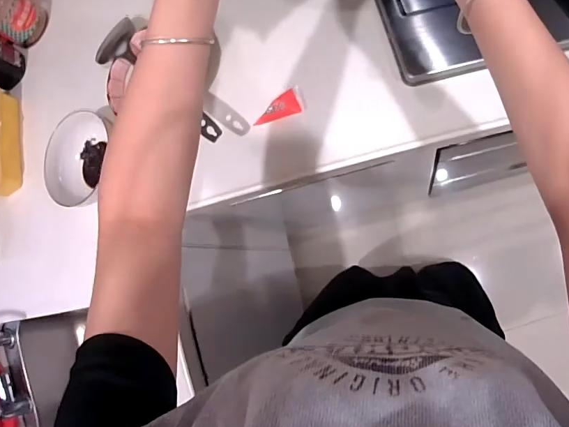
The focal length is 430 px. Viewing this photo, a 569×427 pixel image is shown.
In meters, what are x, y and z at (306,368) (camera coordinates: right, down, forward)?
(0.012, 0.101, 0.266)

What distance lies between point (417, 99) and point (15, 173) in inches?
30.55

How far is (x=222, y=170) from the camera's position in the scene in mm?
619

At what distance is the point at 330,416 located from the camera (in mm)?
231

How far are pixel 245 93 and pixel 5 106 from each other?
22.22 inches

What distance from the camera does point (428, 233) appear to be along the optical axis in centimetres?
133.3

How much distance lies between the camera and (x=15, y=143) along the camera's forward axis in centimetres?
77.5

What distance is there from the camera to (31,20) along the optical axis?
0.742m

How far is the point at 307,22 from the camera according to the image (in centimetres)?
60.5

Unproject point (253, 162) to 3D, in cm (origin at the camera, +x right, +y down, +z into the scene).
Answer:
(-4.5, -7.2, 61.0)

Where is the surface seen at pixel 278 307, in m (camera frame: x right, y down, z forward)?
(-0.024, 0.300, 1.364)

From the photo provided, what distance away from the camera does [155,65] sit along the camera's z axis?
12.31 inches

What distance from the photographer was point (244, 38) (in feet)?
2.070

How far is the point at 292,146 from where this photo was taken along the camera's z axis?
1.945 ft
